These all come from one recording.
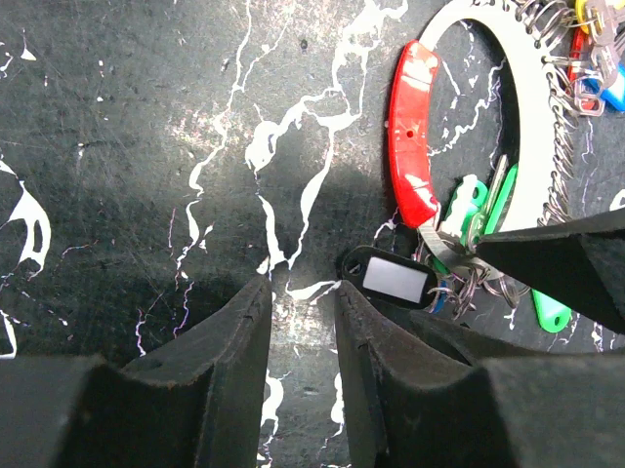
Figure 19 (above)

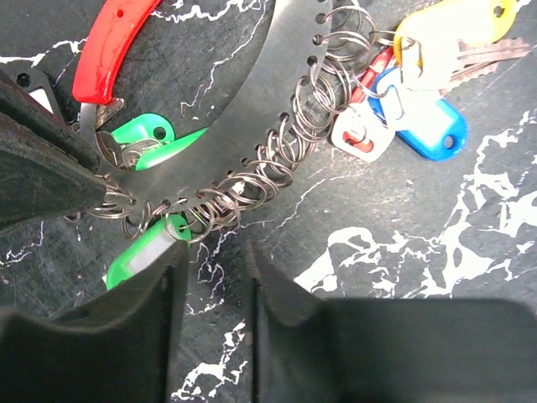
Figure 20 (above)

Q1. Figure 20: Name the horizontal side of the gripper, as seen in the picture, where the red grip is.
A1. Left

